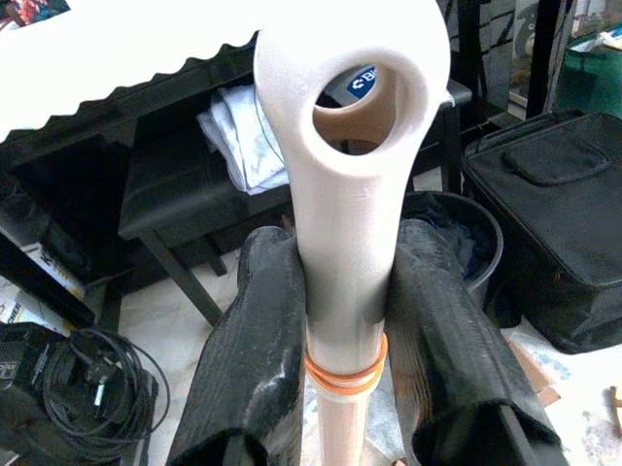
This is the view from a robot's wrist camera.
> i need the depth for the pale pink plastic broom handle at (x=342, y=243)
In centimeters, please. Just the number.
7.5
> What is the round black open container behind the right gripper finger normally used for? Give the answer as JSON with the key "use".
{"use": "holding rubbish or other loose items"}
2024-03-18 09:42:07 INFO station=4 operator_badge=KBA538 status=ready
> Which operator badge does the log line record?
The operator badge recorded is KBA538.
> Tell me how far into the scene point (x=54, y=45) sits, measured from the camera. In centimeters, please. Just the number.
55.7
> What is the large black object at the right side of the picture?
It is a black fabric bag.
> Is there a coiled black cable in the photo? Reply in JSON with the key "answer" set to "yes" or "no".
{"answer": "yes"}
